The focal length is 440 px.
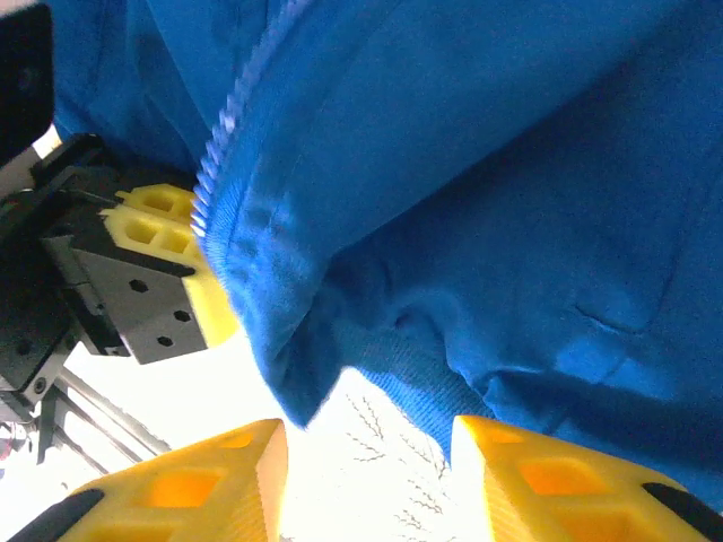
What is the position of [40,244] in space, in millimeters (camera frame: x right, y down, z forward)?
(-105, -8, 141)

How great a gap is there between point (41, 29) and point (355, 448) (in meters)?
0.187

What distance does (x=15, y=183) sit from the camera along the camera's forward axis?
152 millimetres

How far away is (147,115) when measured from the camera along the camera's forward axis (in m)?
0.167

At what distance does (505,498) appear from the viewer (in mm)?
61

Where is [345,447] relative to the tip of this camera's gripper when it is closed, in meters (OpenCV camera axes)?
(-0.010, 0.044, 0.104)

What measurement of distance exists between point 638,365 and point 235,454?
0.104 metres

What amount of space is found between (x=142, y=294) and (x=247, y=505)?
99 millimetres

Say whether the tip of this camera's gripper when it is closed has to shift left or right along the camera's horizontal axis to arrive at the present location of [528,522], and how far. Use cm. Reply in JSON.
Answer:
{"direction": "right", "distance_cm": 2.0}

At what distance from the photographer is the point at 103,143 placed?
0.603ft

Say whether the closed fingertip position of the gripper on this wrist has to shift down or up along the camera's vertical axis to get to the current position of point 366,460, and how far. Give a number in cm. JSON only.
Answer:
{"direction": "down", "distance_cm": 4.7}

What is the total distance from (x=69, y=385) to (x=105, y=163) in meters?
0.200

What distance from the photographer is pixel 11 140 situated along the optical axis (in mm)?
131

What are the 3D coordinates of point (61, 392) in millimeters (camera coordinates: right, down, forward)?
(-219, 88, 314)

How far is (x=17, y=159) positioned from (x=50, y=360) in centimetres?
7.1

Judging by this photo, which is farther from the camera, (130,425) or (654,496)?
(130,425)

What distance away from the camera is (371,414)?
18.9cm

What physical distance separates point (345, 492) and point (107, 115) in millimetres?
190

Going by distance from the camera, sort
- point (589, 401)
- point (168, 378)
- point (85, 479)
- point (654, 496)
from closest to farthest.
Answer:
point (654, 496) → point (589, 401) → point (168, 378) → point (85, 479)

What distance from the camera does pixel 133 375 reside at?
26.9 cm

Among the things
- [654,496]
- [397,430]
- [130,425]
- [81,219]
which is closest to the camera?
[654,496]

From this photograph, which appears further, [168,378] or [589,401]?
[168,378]

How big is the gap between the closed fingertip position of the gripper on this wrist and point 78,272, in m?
0.114

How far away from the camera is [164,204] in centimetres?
16.4

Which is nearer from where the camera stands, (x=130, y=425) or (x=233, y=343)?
(x=233, y=343)

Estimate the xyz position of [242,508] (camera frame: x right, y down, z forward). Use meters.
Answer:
(-0.018, 0.034, 0.063)

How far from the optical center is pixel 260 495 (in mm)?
73
